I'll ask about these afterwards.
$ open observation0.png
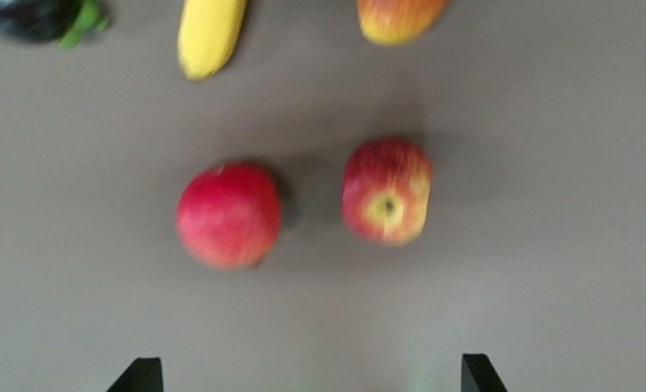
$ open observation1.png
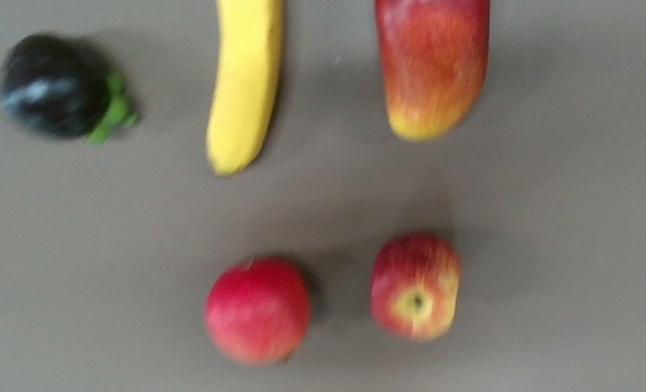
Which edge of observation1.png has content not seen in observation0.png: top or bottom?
top
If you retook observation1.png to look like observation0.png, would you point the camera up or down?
down
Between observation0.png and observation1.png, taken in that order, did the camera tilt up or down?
up
